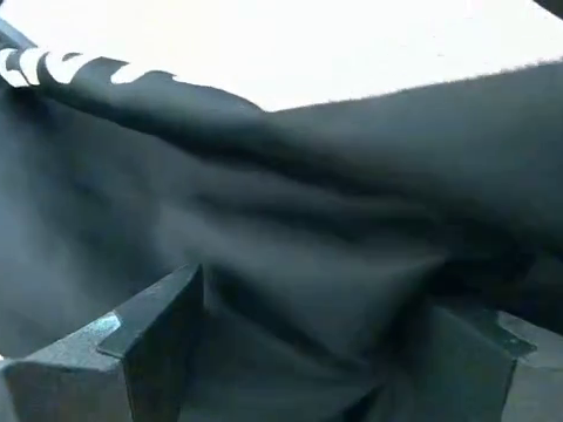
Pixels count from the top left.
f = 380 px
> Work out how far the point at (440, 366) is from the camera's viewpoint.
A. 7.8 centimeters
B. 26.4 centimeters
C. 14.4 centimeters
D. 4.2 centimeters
A
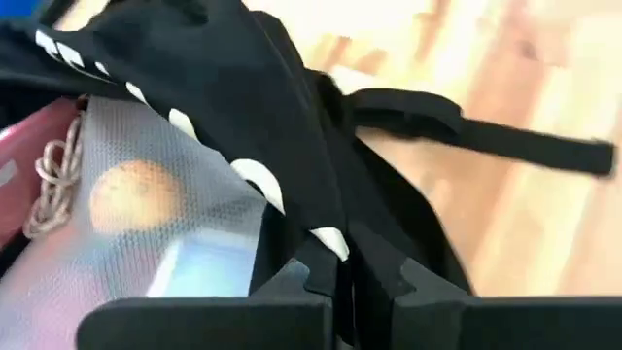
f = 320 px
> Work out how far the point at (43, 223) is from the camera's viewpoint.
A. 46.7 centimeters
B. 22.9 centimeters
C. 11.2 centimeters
B
